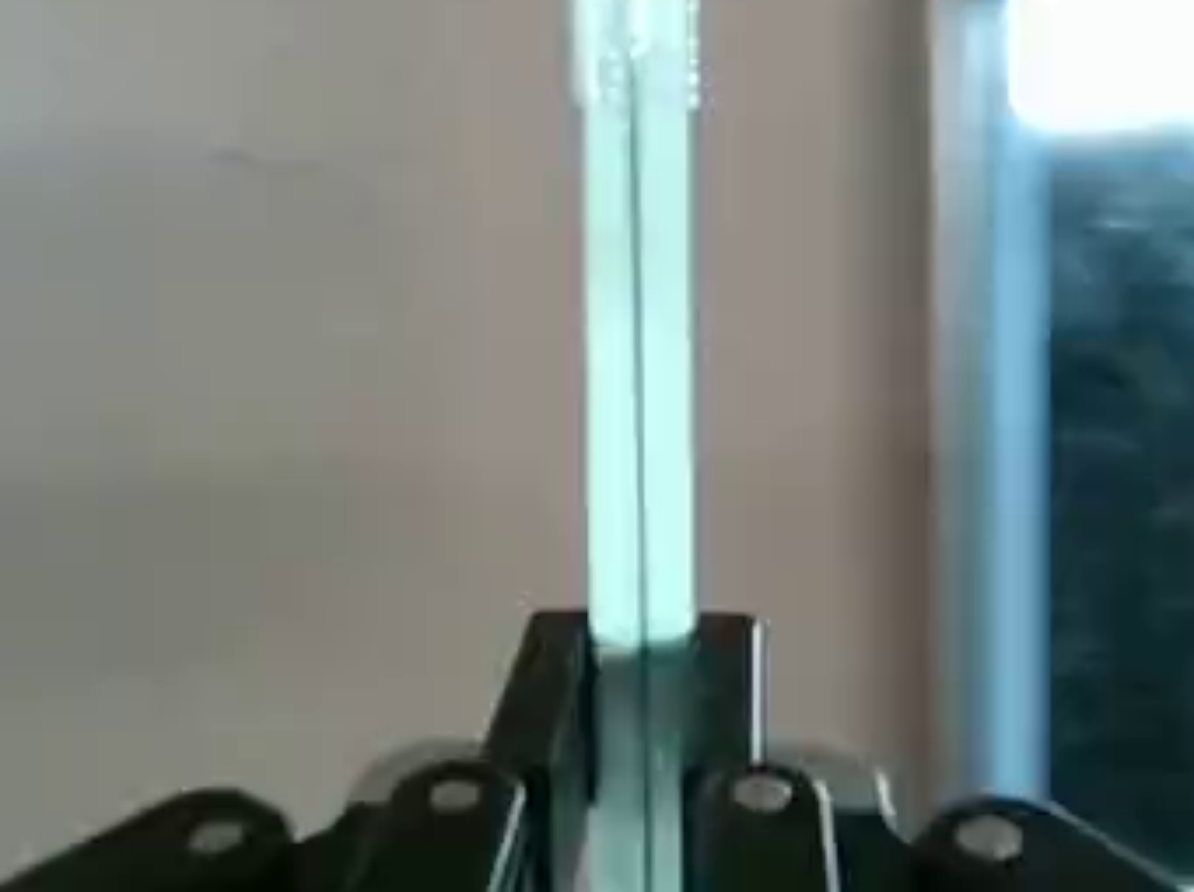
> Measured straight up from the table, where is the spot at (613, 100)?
Around 11.9 cm.
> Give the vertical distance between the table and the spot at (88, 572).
Around 0.0 cm.
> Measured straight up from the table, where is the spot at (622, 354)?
Around 12.2 cm.
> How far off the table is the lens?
Around 27.3 cm.
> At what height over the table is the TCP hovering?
Around 12.2 cm.
